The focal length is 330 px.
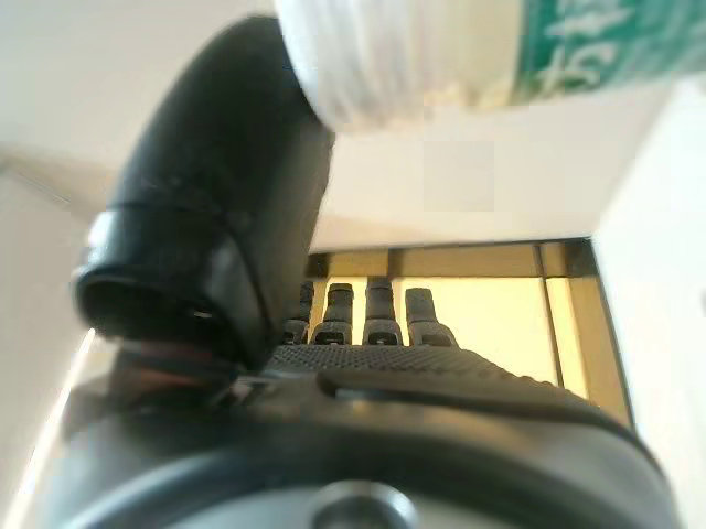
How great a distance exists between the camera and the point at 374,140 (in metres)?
0.351

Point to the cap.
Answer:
(392, 56)

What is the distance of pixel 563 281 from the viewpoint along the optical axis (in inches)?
20.91

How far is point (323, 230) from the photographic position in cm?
50.3

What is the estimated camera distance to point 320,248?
1.801 feet

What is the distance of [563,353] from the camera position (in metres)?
0.493
